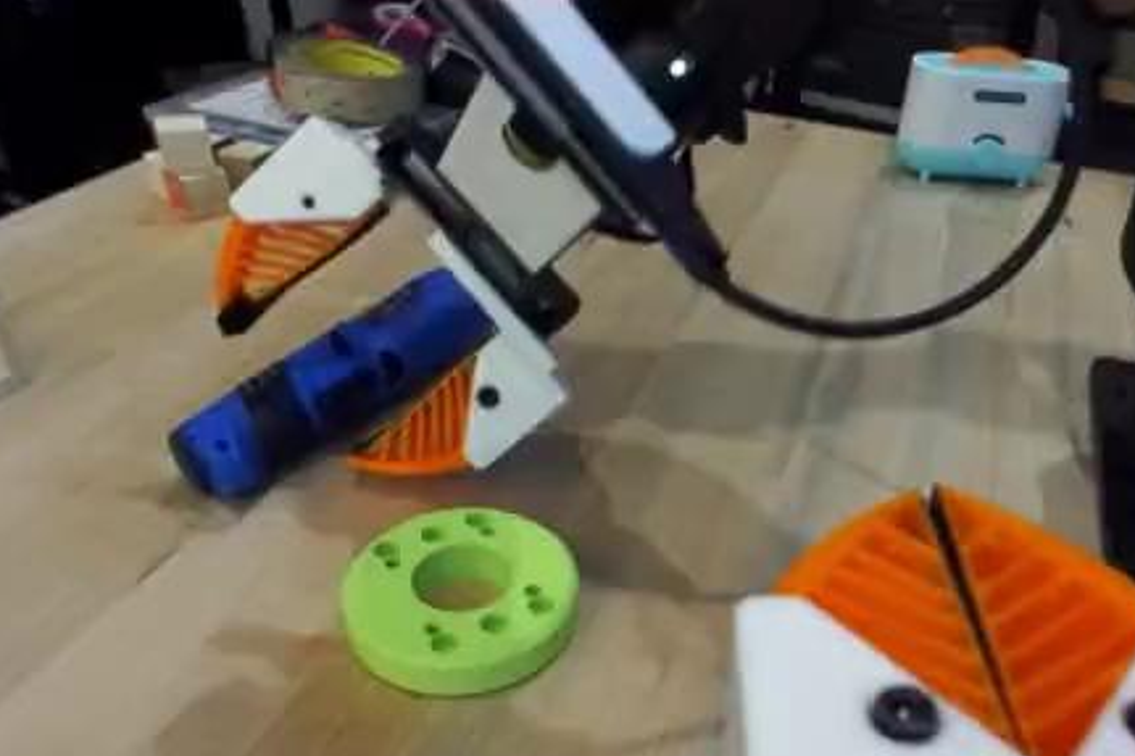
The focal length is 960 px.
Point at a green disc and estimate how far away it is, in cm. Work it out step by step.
Pixel: (462, 578)
Edges: (341, 601), (575, 601)
Size in the image = 575 - 341 = 234 px
Physical size ~ 8.6 cm
Depth = focal length * physical size / size in the image = 960 * 8.6 / 234 = 35.3 cm
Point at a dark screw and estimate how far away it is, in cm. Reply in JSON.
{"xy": [901, 725], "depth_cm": 11.3}
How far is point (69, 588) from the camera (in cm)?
37.5
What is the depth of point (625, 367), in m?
0.540
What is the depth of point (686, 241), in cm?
31.3
